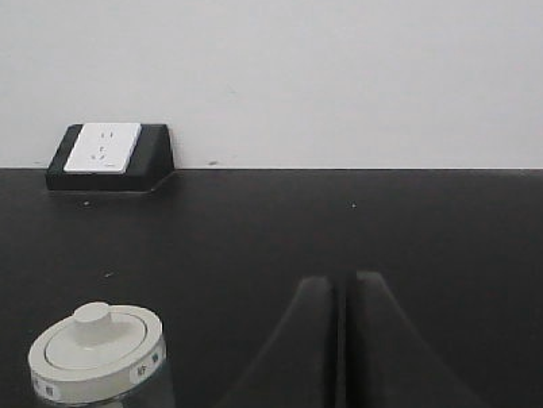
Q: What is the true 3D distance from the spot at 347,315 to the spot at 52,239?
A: 73.6 cm
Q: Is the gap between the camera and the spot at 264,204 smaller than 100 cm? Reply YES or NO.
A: YES
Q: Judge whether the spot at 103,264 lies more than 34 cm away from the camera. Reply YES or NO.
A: YES
